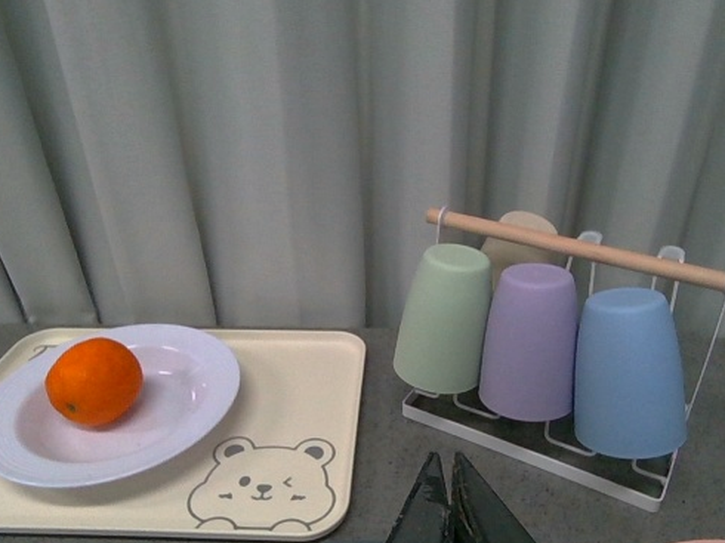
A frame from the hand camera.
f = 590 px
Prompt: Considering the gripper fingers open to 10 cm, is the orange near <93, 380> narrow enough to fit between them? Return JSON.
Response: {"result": true}

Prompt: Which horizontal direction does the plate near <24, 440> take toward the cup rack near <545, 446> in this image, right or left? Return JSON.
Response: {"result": "right"}

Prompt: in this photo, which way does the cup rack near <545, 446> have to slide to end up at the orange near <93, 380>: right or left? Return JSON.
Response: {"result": "left"}

